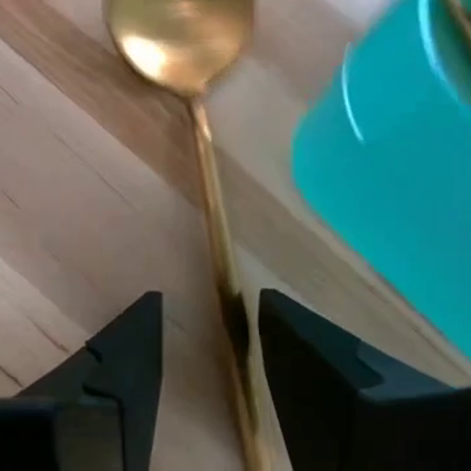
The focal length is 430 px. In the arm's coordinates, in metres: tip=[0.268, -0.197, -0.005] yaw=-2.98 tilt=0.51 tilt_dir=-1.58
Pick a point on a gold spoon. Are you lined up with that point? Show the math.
Gold spoon: pixel (181, 38)
Where the gripper would land: (209, 308)
Gap right in the picture ≈ -0.008 m
Gap up in the picture ≈ 0.075 m
Picture right, in the arm's axes = (cos(yaw), sin(yaw)) = (cos(-2.98), sin(-2.98)) = (-0.987, -0.161)
Picture up, in the arm's axes = (-sin(yaw), cos(yaw)) = (0.161, -0.987)
Move = gap right × picture right + gap up × picture up = -0.008 × (-0.987, -0.161) + 0.075 × (0.161, -0.987) = (0.020, -0.073) m
New position = tip + move = (0.268, -0.197) + (0.020, -0.073) = (0.288, -0.270) m
Length of the move = √(0.020² + (-0.073)²) = 0.076 m
Lined up (within 0.02 m)? 0.076 ≥ 0.02, so no
